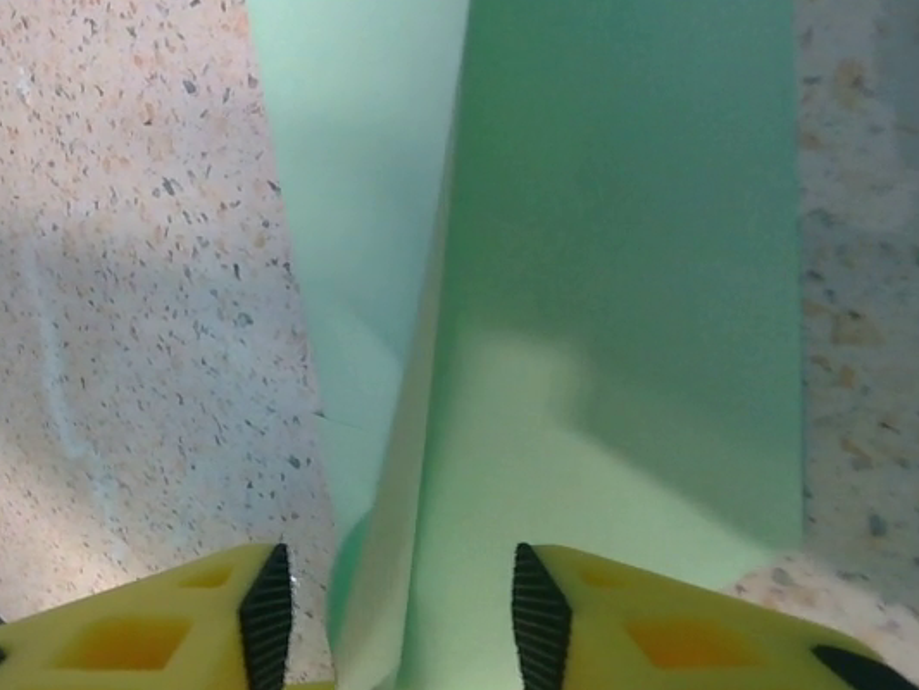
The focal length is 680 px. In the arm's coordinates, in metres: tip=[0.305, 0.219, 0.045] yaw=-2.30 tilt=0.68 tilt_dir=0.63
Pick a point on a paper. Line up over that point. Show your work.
Paper: pixel (597, 250)
Going straight down, the gripper lands at: (528, 469)
Gap right in the image ≈ 0.009 m
Gap up in the image ≈ 0.041 m
Image right, in the arm's axes = (cos(yaw), sin(yaw)) = (cos(-2.30), sin(-2.30)) = (-0.666, -0.746)
Image up, in the arm's axes = (-sin(yaw), cos(yaw)) = (0.746, -0.666)
Move = gap right × image right + gap up × image up = 0.009 × (-0.666, -0.746) + 0.041 × (0.746, -0.666) = (0.025, -0.034) m
New position = tip + move = (0.305, 0.219) + (0.025, -0.034) = (0.330, 0.185) m
Distance to move = √(0.025² + (-0.034)²) = 0.042 m
Lined up already (within 0.02 m)? 0.042 ≥ 0.02, so no
